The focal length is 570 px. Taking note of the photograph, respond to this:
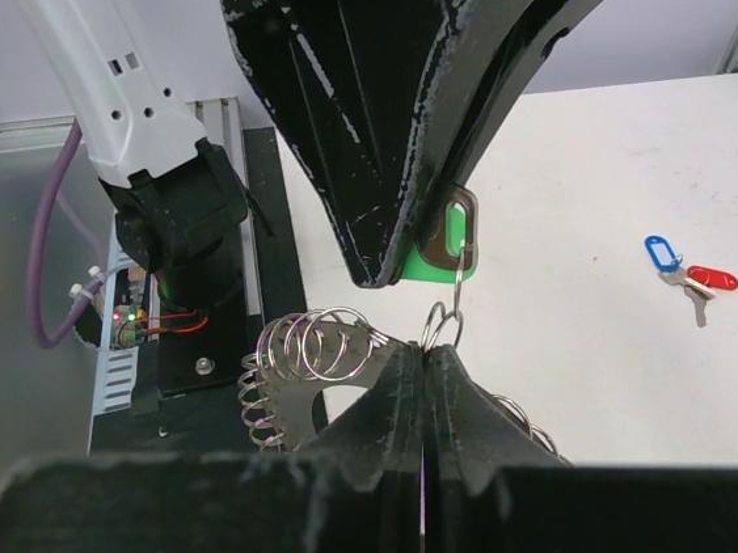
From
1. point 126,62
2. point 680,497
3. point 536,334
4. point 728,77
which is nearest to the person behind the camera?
point 680,497

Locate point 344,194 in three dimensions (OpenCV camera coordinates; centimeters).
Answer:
(-0.6, -2.3, 16.0)

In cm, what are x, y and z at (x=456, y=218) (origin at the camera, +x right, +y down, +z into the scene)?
(2.3, -1.5, 14.7)

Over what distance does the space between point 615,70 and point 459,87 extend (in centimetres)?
77.4

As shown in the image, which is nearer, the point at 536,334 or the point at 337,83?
the point at 337,83

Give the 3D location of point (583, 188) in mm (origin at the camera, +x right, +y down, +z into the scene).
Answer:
(233, -96, 591)

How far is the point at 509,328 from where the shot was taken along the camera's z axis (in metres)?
0.470

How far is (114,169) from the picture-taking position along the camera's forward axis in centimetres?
37.7

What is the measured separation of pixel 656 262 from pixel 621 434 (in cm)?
19.2

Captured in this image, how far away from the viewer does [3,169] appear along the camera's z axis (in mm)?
636

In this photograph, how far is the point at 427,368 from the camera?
0.399 feet

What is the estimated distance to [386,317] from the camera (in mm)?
483

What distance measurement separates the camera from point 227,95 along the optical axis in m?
0.722

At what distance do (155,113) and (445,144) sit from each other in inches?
11.85

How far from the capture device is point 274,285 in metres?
0.515

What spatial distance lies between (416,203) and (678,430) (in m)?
0.364

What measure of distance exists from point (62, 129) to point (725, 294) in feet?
2.375

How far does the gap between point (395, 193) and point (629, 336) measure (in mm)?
387

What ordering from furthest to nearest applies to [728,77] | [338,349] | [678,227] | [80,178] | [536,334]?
1. [728,77]
2. [80,178]
3. [678,227]
4. [536,334]
5. [338,349]

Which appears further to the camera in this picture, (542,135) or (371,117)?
(542,135)

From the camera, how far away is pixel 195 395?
0.437 m

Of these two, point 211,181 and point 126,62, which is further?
point 211,181

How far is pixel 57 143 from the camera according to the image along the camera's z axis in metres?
0.666
